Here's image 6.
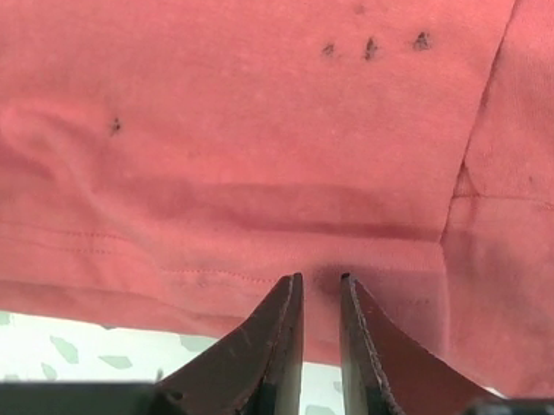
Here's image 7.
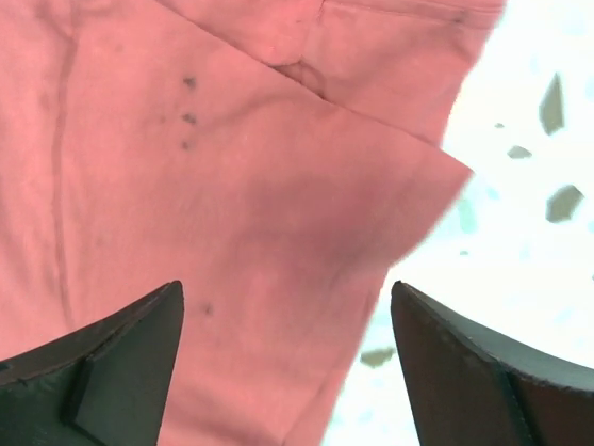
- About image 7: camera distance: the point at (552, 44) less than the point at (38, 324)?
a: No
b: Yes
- b
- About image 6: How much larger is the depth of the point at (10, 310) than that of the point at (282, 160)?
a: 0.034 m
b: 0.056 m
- b
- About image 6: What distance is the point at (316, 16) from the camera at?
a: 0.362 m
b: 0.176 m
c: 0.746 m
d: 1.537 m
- b
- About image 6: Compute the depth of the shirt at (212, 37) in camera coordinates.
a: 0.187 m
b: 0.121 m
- a
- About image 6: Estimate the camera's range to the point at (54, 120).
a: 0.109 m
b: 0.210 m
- b
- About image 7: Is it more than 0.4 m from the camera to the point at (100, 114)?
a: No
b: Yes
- a
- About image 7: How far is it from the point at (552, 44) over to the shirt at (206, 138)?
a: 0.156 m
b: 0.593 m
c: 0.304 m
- a
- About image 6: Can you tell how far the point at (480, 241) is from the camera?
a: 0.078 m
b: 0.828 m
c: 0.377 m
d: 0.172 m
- d
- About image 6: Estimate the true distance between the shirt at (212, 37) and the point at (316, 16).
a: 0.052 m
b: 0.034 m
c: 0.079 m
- b
